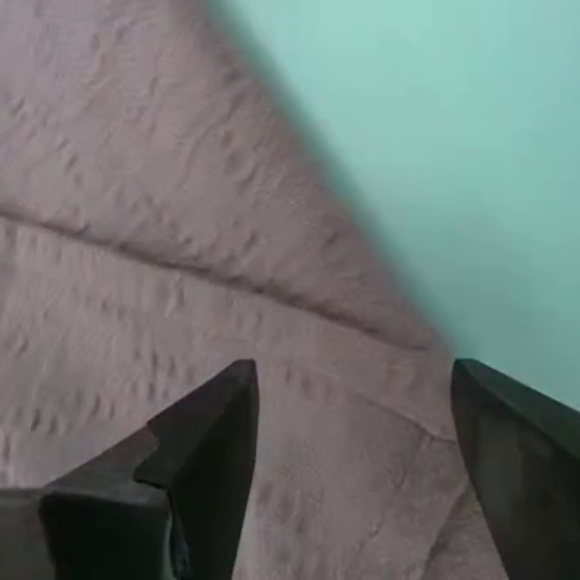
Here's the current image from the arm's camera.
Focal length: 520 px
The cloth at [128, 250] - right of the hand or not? No.
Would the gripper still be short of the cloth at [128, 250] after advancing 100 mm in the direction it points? No.
